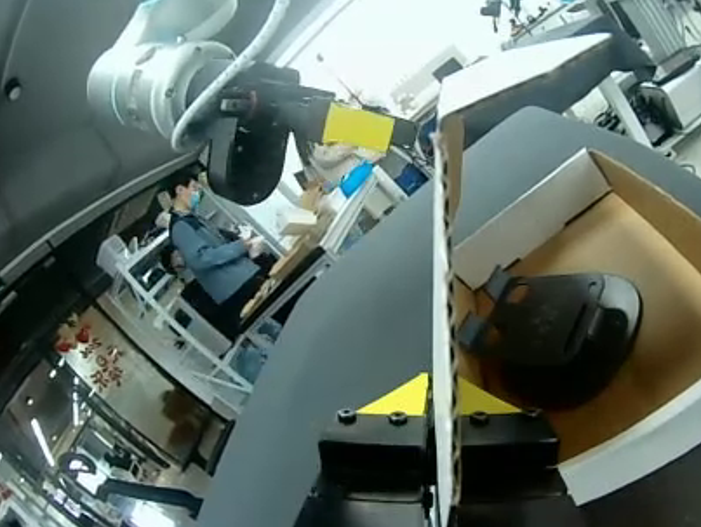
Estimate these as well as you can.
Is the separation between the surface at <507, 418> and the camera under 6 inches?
Yes.
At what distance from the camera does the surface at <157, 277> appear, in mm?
Around 2896 millimeters.
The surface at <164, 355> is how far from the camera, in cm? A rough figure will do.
Around 294 centimeters.
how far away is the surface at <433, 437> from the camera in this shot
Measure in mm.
Around 79 millimeters.
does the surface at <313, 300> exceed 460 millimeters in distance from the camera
Yes.
